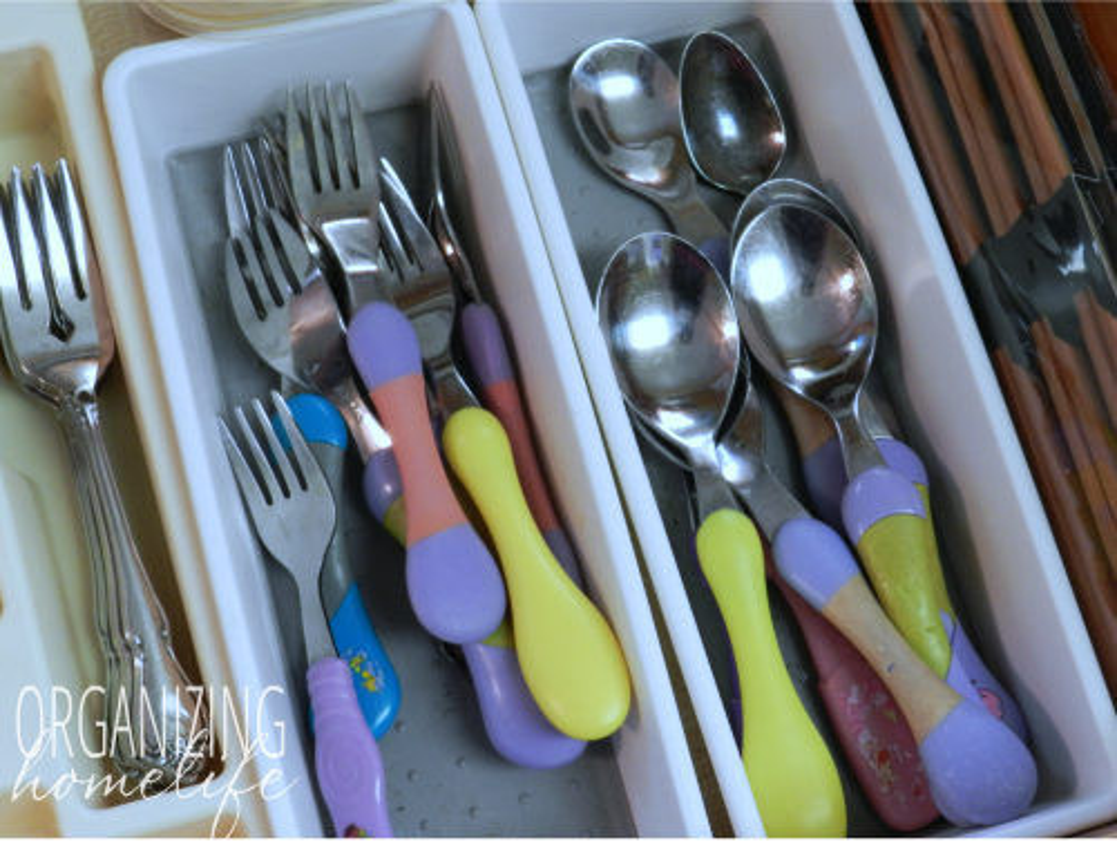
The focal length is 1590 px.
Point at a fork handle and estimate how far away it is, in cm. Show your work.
Position in the image: (135, 606)
Endpoints: (77, 396), (184, 781)
Size in pixels = sqrt((184 - 77)^2 + (781 - 396)^2) = 400 px
True size ≈ 9.3 cm
Distance from the camera = focal length * true size / size in pixels = 1590 * 9.3 / 400 = 37.0 cm
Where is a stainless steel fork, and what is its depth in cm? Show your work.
Position in the image: (291, 305)
Endpoints: (226, 153), (369, 461)
Size in pixels = sqrt((369 - 226)^2 + (461 - 153)^2) = 340 px
True size ≈ 8.4 cm
Distance from the camera = focal length * true size / size in pixels = 1590 * 8.4 / 340 = 39.3 cm
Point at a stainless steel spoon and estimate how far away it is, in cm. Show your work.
Position in the image: (832, 372)
Endpoints: (774, 211), (939, 676)
Size in pixels = sqrt((939 - 774)^2 + (676 - 211)^2) = 493 px
True size ≈ 12.5 cm
Distance from the camera = focal length * true size / size in pixels = 1590 * 12.5 / 493 = 40.3 cm
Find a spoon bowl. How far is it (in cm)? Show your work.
Position in the image: (671, 336)
Endpoints: (644, 235), (698, 448)
Size in pixels = sqrt((698 - 644)^2 + (448 - 235)^2) = 220 px
True size ≈ 5.5 cm
Distance from the camera = focal length * true size / size in pixels = 1590 * 5.5 / 220 = 39.8 cm
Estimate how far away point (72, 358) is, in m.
0.385
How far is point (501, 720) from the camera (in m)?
0.368
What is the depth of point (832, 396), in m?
0.398
